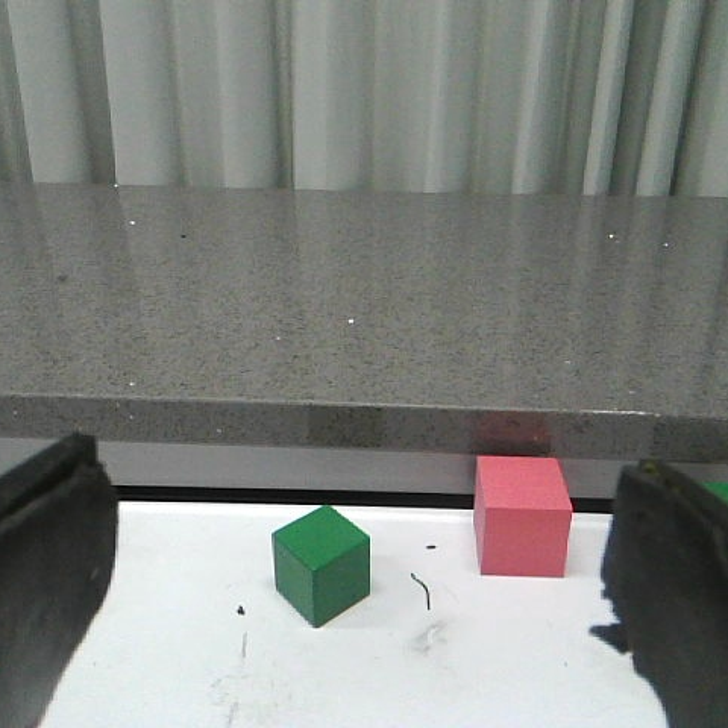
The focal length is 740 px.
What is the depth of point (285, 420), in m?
0.572
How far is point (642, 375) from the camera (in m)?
0.608
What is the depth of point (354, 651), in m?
0.472
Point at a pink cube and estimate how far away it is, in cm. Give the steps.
Pixel: (524, 511)
Edge pixels: (522, 457), (522, 575)
Apparent size = 575 − 457 = 118 px
Physical size ≈ 8.3 cm
Distance from the camera = focal length × physical size / apparent size = 740 × 8.3 / 118 = 52.1 cm
